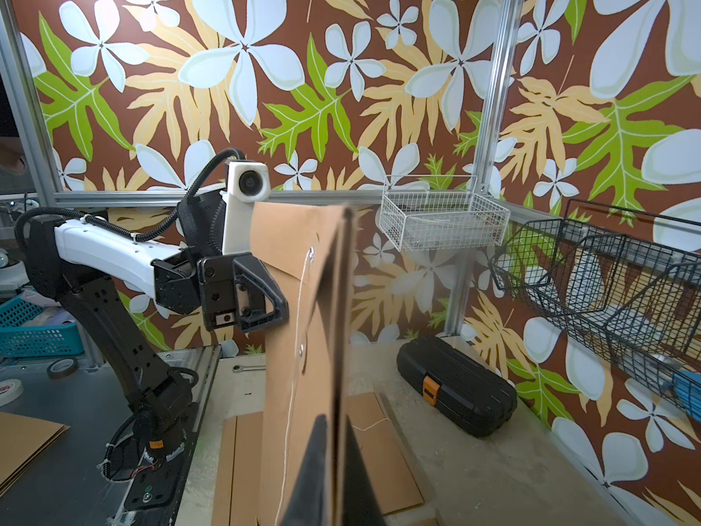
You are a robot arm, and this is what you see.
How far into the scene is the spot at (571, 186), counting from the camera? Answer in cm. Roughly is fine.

61 centimeters or so.

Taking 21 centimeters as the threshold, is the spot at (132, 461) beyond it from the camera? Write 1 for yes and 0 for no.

1

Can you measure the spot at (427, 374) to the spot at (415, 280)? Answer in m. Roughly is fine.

Approximately 0.30 meters.

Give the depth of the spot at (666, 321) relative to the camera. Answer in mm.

Looks like 468 millimeters.

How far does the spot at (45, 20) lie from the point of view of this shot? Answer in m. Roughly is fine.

Close to 0.50 meters.

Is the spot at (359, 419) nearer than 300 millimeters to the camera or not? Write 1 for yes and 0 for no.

0

